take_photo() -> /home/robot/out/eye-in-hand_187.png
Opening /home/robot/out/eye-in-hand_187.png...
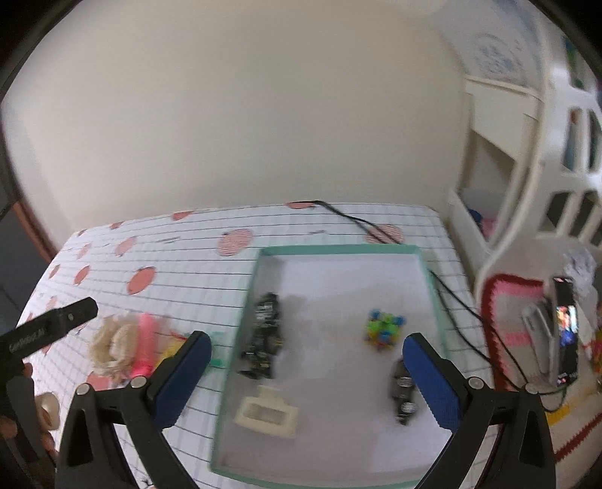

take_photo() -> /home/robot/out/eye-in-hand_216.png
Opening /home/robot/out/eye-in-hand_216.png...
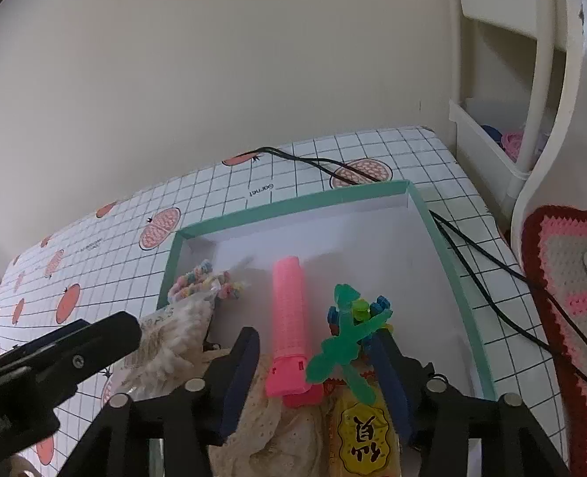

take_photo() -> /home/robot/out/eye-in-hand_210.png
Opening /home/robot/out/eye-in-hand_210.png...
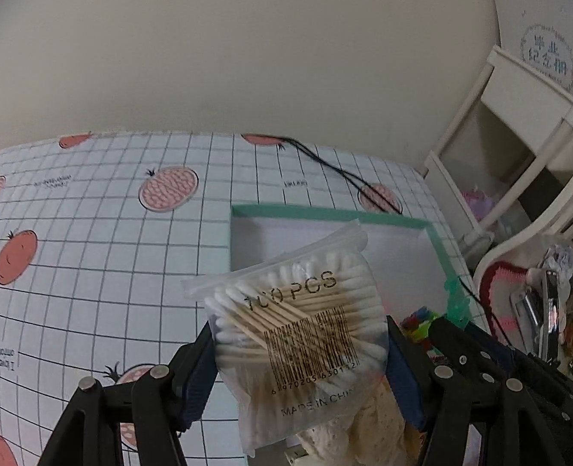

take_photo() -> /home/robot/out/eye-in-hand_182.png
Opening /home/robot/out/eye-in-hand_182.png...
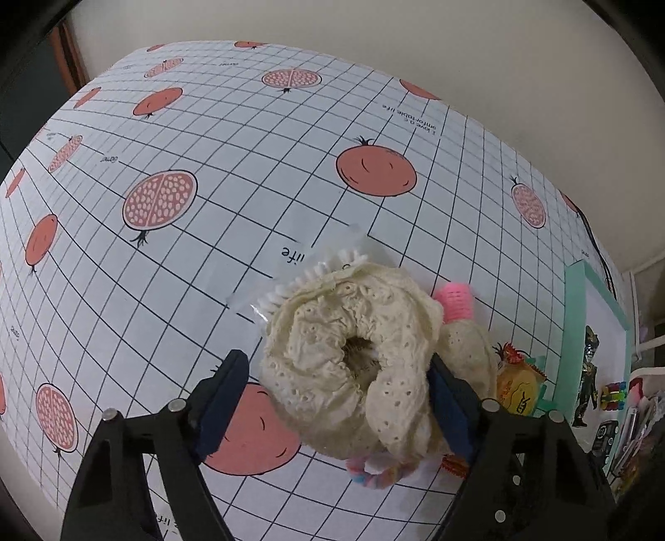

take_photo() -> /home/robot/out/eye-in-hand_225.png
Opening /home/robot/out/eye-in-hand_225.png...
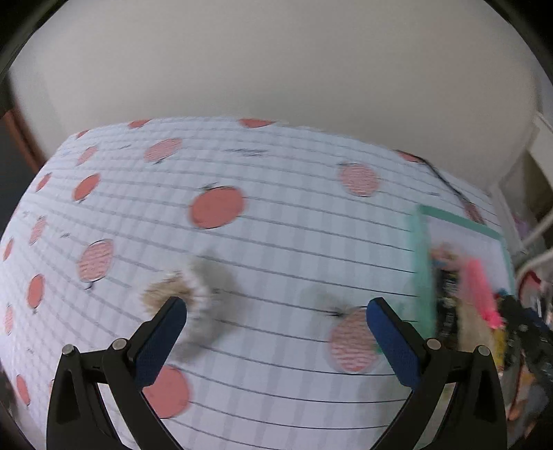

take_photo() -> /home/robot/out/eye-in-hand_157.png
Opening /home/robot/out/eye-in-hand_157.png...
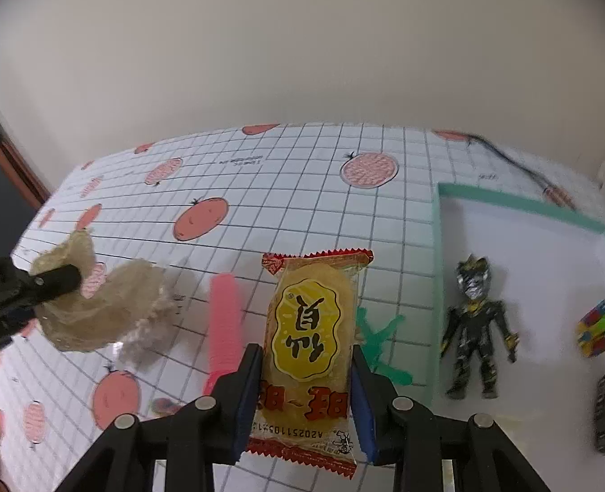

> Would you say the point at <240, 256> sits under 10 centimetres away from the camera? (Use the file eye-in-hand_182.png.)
no
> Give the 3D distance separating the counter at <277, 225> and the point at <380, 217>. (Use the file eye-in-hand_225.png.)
Roughly 13.2 centimetres in a straight line.
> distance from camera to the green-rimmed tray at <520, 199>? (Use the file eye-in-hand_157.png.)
It's roughly 21.8 centimetres from the lens.
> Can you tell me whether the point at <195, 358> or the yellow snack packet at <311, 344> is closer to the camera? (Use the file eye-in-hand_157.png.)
The yellow snack packet at <311, 344> is closest.
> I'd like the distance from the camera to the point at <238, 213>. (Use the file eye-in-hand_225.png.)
The depth is 24.3 centimetres.
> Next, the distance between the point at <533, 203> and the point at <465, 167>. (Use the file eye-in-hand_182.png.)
Best guess: 11.2 centimetres.
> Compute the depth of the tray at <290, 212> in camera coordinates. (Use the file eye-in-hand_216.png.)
Estimated at 26.6 centimetres.
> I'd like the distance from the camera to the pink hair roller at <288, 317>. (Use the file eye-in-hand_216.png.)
It's about 17.0 centimetres away.
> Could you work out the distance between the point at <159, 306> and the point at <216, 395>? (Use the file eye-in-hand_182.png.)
That's roughly 9.6 centimetres.
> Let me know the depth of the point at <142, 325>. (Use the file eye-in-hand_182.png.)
Close to 13.0 centimetres.
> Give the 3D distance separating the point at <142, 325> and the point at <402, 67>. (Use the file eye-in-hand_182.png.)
40.5 centimetres or so.
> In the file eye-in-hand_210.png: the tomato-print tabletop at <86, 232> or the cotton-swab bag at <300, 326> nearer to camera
It's the cotton-swab bag.
